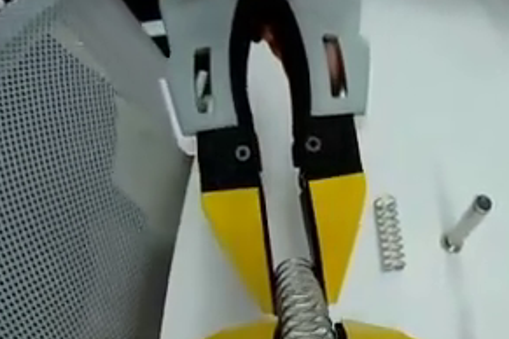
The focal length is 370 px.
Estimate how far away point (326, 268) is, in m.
0.128
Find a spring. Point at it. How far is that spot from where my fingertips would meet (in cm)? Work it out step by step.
Where the fingertips would meet: pixel (307, 333), depth ≈ 12.5 cm
Spring: pixel (303, 313), depth ≈ 12.0 cm
Forward = object depth - fingertip depth = 12.0 - 12.5 = -0.5 cm
Right of the fingertips ≈ -0.2 cm
Down from the fingertips ≈ -1.1 cm
Straight-line distance = √(forward² + right² + down²) = √((-0.5)² + (-0.2)² + (-1.1)²) = 1.2 cm
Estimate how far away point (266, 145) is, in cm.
29.8
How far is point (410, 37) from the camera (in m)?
0.388
